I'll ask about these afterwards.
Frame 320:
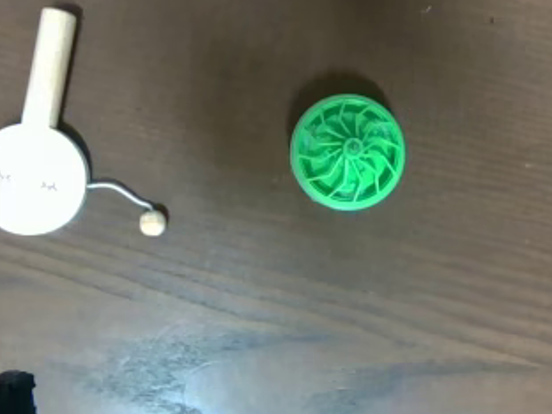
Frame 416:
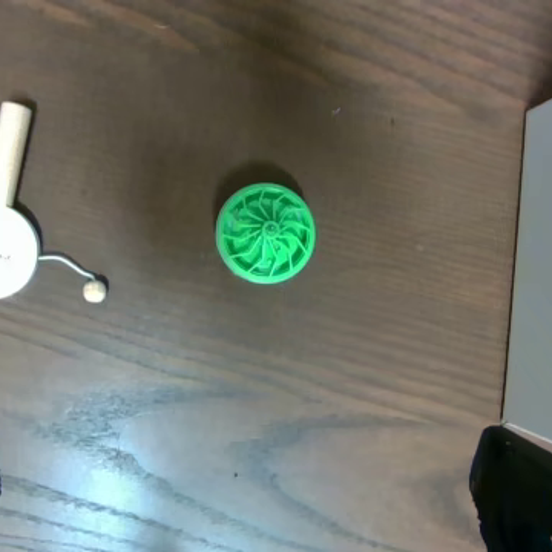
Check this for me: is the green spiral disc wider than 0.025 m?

yes

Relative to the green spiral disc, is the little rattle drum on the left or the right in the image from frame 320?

left

